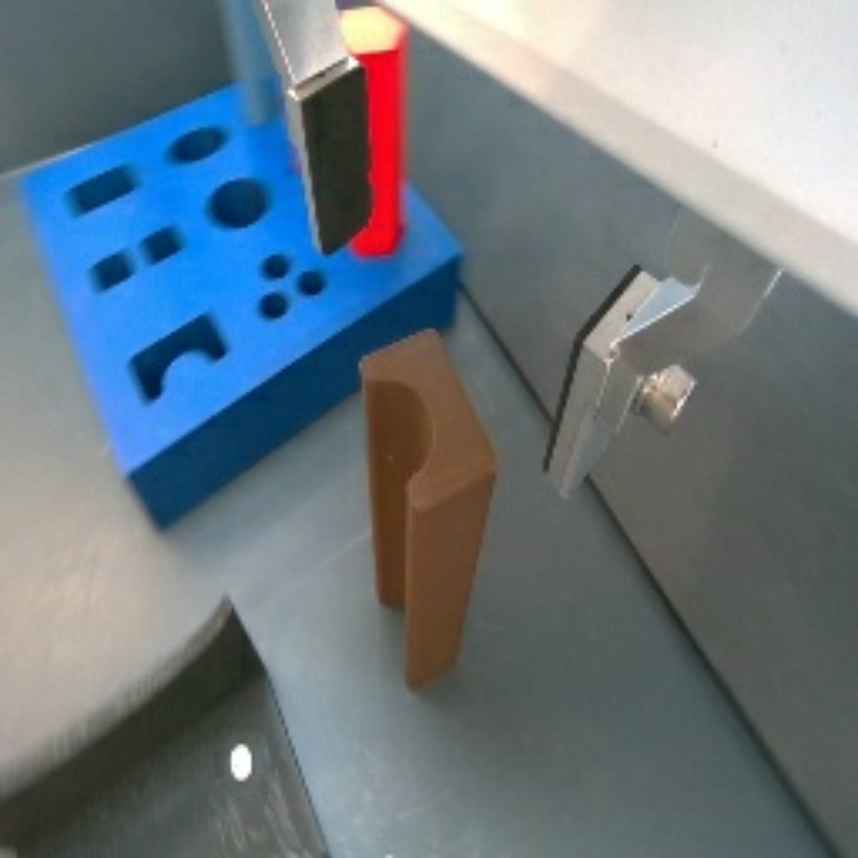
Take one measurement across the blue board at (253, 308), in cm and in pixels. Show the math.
Physical size ≈ 23.1 cm
Edge pixels: (130, 132), (324, 410)
Size in the image = √((324 - 130)² + (410 - 132)²) = 339 px
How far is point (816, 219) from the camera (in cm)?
6.3
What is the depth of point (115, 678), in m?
0.273
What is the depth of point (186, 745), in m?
0.253
